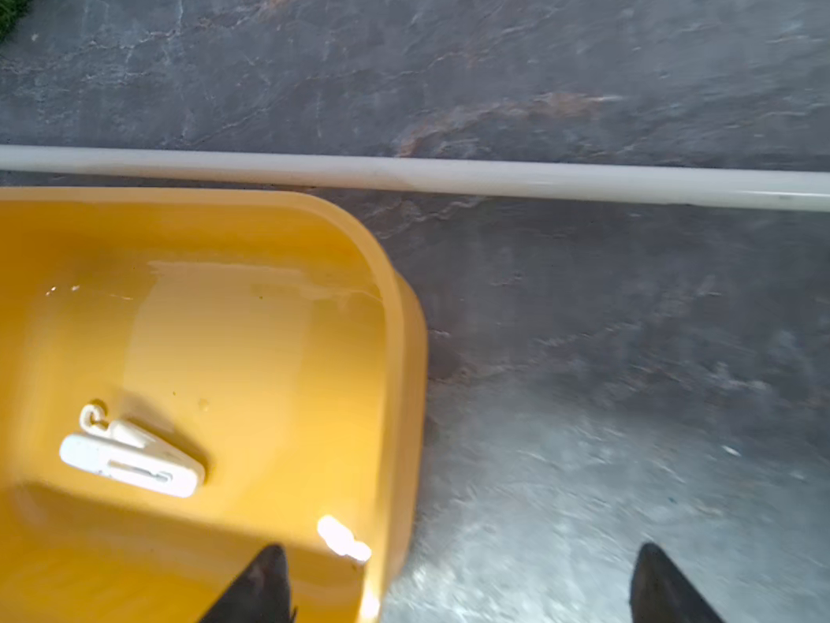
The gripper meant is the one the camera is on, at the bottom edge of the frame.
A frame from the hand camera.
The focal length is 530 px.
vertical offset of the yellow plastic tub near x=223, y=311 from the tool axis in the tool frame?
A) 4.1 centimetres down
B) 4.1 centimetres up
A) 4.1 centimetres down
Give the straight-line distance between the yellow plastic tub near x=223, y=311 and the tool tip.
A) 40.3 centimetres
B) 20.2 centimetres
B) 20.2 centimetres
